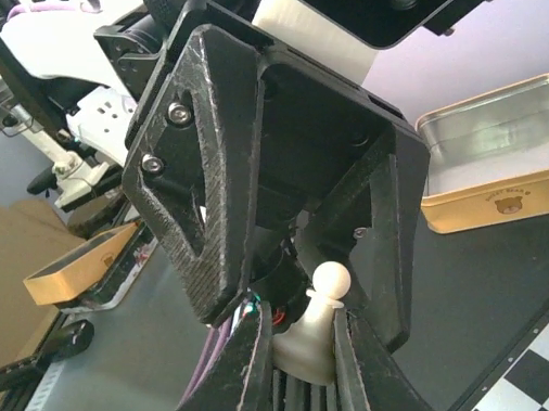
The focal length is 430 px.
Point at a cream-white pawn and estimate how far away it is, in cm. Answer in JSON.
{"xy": [303, 350], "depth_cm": 9.2}
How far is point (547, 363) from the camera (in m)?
0.315
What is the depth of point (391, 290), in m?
0.118
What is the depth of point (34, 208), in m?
3.382
